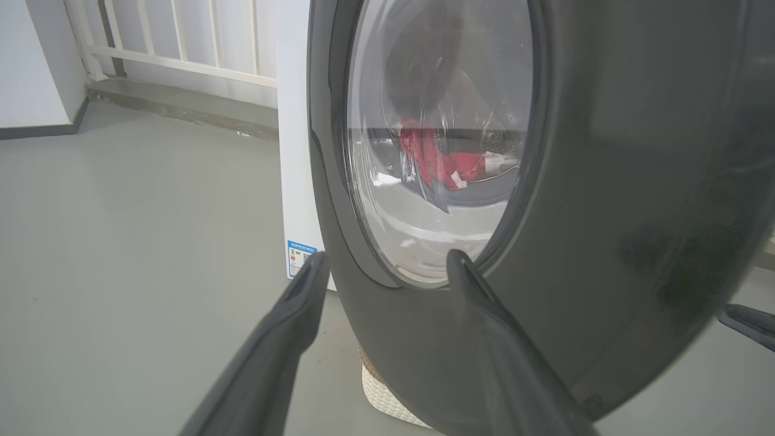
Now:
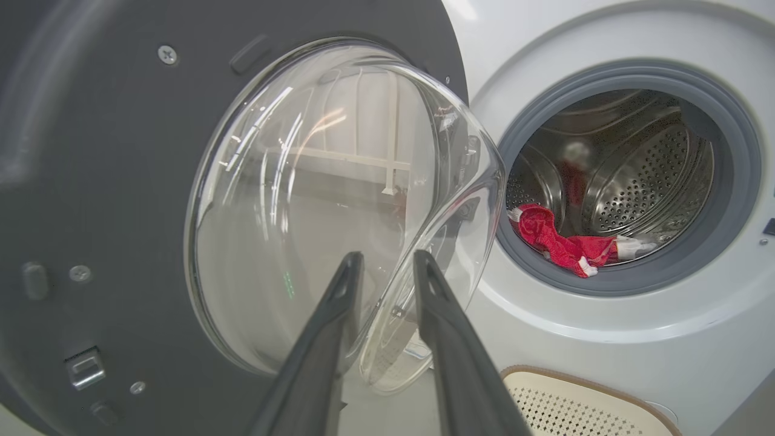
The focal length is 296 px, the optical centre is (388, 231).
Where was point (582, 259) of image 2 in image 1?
[455, 173]
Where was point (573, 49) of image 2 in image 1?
out of view
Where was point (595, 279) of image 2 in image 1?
[464, 191]
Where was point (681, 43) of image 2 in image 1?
out of view
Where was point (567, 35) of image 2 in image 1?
out of view
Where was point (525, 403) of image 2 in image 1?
hidden
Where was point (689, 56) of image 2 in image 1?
out of view
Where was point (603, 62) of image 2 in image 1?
out of view
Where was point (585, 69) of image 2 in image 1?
out of view
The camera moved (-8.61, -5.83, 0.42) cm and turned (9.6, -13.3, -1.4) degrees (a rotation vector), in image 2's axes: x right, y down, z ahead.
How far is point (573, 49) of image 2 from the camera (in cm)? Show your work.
Match in image 1: out of view, so can't triangulate
Depth by eye ~ 36.1 cm
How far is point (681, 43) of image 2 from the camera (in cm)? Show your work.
Match in image 1: out of view, so can't triangulate
Depth by eye ~ 31.3 cm
